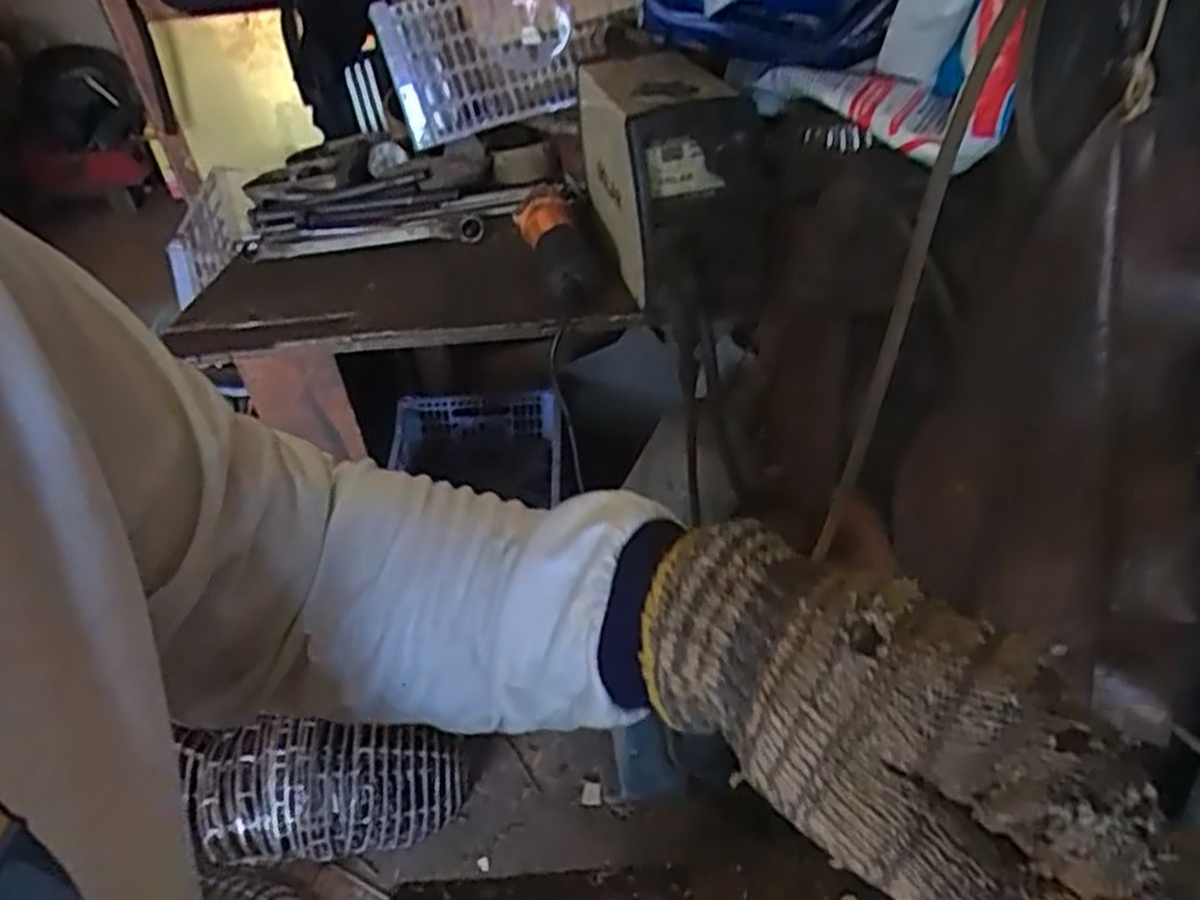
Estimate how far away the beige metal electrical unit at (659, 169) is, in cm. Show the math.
Opposite edges: (633, 56), (651, 314)
Real size ≈ 31.4 cm
Apparent size = √((651 − 633)² + (314 − 56)²) = 259 px
Focal length ≈ 850 px
Distance from the camera = focal length × real size / apparent size = 850 × 31.4 / 259 = 103.1 cm
